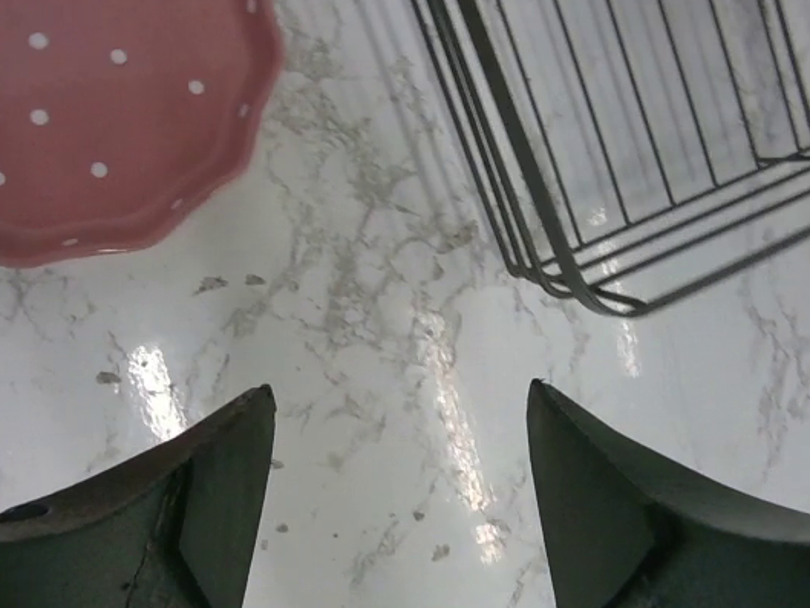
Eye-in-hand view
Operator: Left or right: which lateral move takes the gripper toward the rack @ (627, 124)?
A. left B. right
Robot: B. right
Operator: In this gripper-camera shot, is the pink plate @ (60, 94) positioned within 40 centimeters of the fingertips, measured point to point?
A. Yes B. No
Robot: A. Yes
